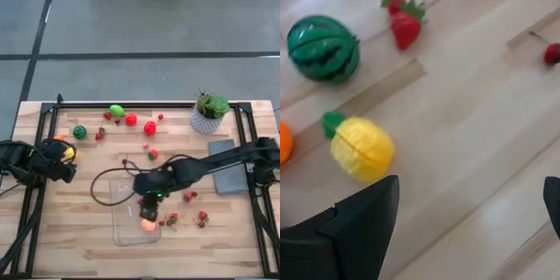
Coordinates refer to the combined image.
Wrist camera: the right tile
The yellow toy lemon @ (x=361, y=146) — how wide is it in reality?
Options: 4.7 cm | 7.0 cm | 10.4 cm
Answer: 4.7 cm
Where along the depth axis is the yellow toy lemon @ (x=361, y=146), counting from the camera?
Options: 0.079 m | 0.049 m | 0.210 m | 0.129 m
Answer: 0.210 m
